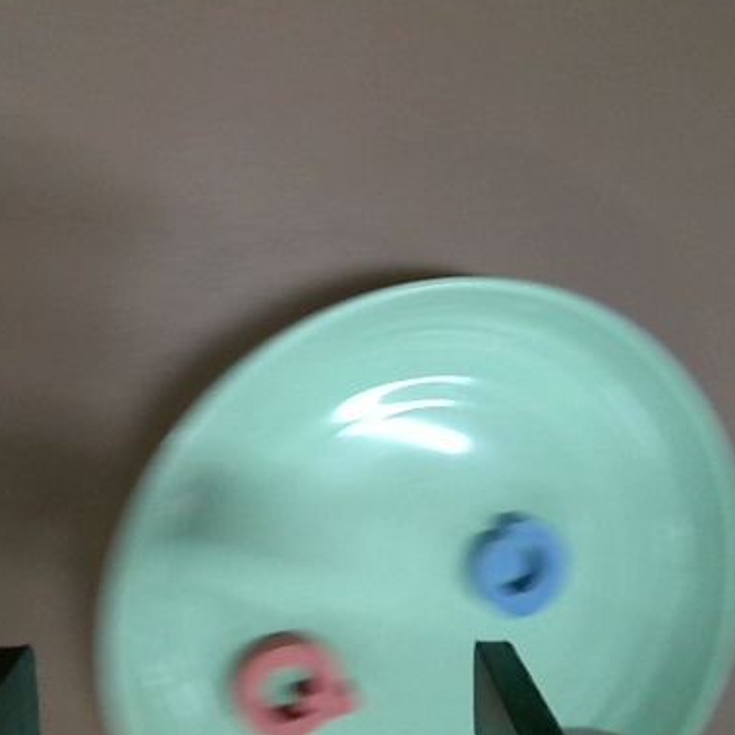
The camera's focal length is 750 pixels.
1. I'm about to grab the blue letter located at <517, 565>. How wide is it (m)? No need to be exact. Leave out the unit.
0.03
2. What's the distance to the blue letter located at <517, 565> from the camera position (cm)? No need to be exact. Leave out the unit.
24
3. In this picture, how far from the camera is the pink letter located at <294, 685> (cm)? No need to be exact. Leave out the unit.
23
